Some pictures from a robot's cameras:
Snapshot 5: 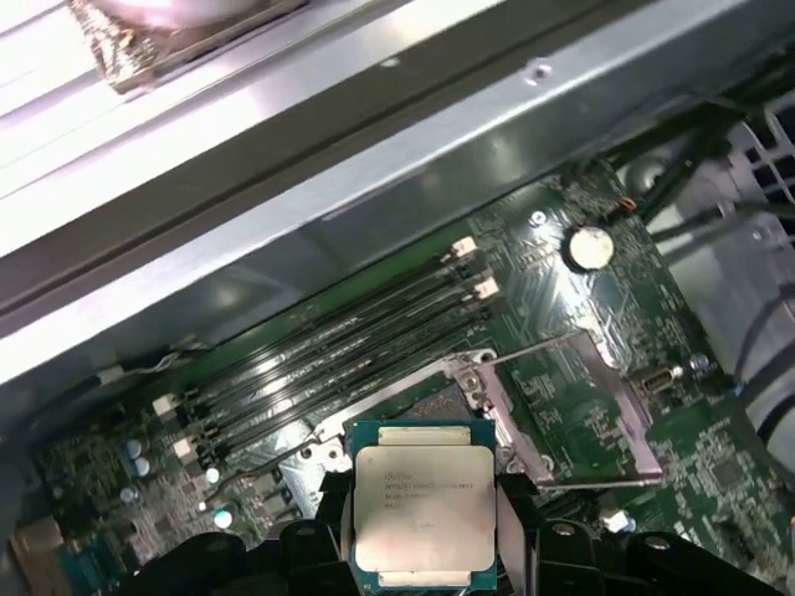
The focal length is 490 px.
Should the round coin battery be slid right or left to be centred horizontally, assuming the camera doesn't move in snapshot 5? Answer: left
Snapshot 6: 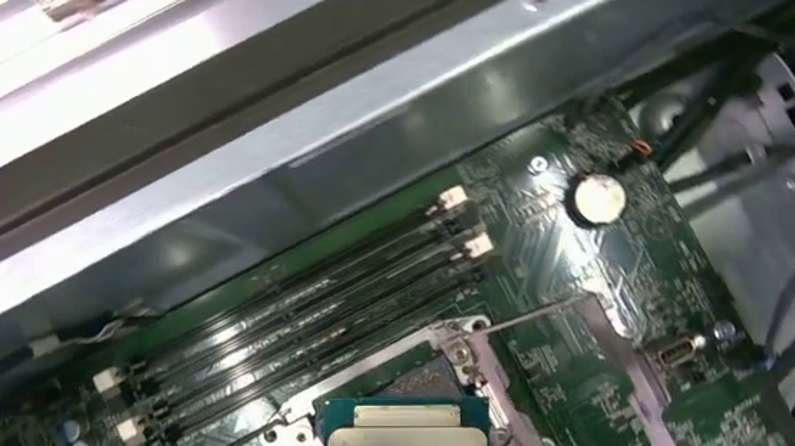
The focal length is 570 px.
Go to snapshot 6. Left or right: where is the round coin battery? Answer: right
